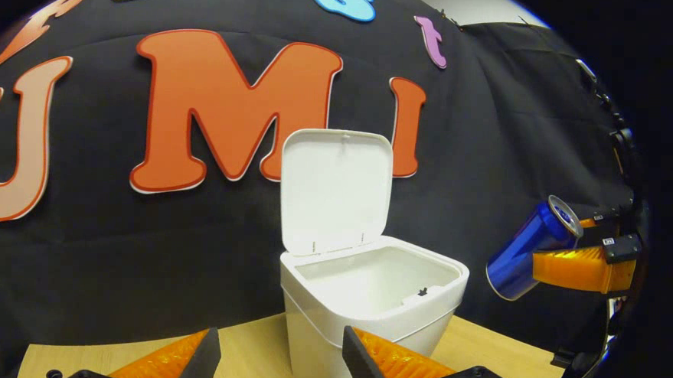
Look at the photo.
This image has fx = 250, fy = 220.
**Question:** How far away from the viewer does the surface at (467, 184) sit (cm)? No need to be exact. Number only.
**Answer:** 72

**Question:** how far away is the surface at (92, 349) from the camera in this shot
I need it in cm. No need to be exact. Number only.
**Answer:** 19

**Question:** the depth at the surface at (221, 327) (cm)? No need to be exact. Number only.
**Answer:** 39

